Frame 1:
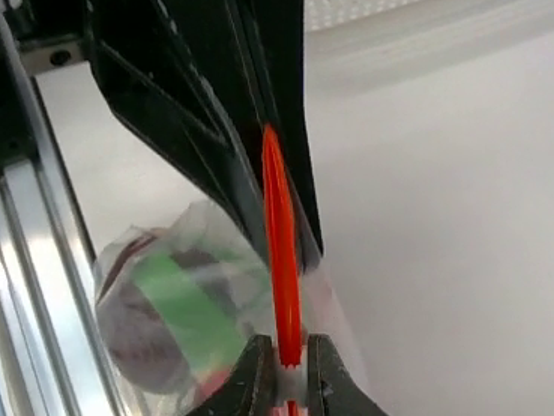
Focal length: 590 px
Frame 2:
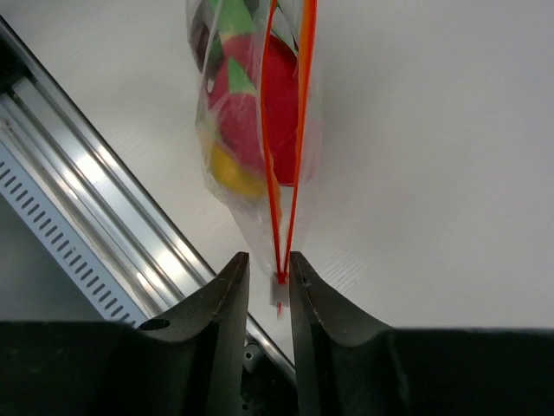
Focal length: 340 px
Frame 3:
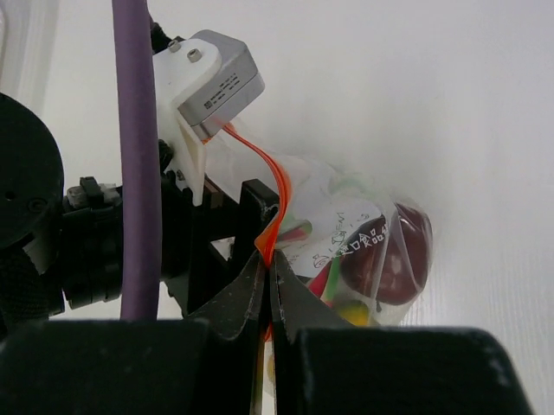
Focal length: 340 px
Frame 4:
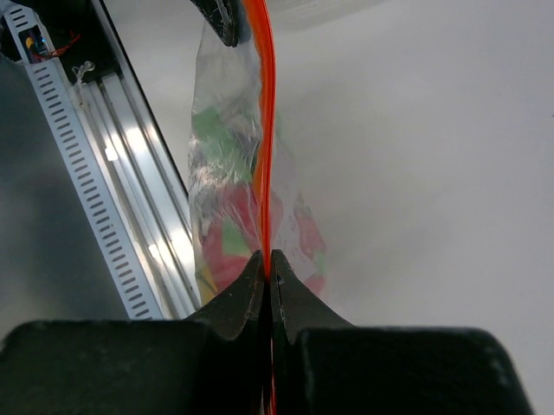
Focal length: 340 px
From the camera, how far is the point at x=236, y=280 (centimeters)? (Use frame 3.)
10.5 centimetres
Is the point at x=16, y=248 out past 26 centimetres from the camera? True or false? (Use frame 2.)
true
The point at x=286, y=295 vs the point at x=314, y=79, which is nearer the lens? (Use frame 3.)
the point at x=286, y=295
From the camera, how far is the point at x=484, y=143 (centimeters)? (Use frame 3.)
33.4 centimetres
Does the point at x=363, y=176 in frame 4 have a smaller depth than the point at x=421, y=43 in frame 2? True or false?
false
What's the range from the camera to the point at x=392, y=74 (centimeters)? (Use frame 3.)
35.7 centimetres
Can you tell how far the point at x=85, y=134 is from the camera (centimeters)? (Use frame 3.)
39.5 centimetres
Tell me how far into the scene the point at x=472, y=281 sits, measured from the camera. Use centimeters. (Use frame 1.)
42.2 centimetres
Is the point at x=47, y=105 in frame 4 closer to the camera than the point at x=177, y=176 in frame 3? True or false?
false
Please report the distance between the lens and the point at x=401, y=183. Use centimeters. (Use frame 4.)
46.0 centimetres
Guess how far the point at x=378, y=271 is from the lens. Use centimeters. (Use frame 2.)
37.6 centimetres
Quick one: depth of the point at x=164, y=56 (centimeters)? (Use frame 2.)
39.1 centimetres
